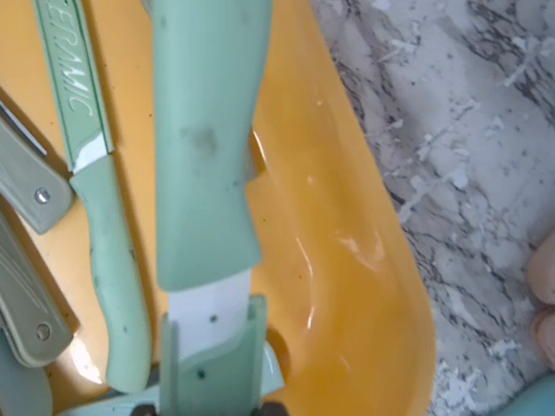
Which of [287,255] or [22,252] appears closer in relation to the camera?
[22,252]

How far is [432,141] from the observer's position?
220 millimetres

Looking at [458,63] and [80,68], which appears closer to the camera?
[80,68]

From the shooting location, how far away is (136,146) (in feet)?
0.613

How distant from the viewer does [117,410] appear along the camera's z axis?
19.3cm

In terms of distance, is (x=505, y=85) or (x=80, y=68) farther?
(x=505, y=85)

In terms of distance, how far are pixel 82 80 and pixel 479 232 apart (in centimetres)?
18.0

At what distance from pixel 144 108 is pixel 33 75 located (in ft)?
0.151

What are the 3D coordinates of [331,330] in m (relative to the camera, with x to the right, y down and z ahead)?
(0.019, 0.044, 0.203)

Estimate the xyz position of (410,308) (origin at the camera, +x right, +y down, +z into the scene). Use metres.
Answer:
(0.037, 0.027, 0.154)

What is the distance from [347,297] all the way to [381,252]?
3.8 centimetres

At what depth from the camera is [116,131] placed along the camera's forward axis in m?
0.184

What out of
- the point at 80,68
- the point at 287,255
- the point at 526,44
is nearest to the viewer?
the point at 80,68

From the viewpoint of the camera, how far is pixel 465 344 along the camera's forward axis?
235 mm

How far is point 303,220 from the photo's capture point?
0.199 m

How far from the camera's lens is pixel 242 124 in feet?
0.246

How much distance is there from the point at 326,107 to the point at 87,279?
0.117 meters

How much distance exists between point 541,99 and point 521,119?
0.040ft

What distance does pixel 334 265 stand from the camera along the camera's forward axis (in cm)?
19.3

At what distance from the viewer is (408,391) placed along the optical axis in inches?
6.38

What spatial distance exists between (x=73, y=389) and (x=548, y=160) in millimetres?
224

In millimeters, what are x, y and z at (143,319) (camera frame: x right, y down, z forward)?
(-55, 42, 192)

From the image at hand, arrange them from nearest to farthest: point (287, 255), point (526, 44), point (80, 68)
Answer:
point (80, 68) → point (287, 255) → point (526, 44)
